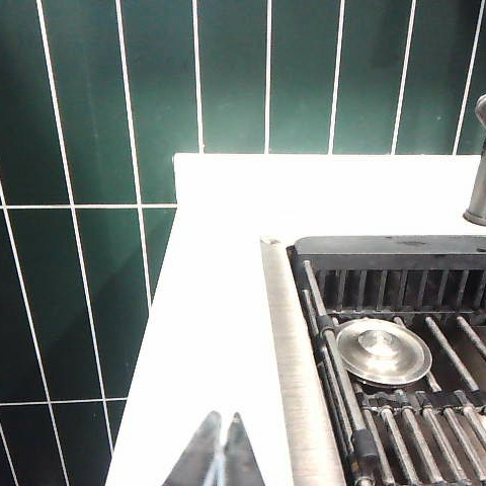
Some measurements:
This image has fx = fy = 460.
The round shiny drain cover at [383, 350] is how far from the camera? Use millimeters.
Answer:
About 385 mm.
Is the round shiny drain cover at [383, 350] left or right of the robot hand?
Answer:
Right.
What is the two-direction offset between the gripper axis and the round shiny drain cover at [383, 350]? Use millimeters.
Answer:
102 mm to the right; 185 mm down.
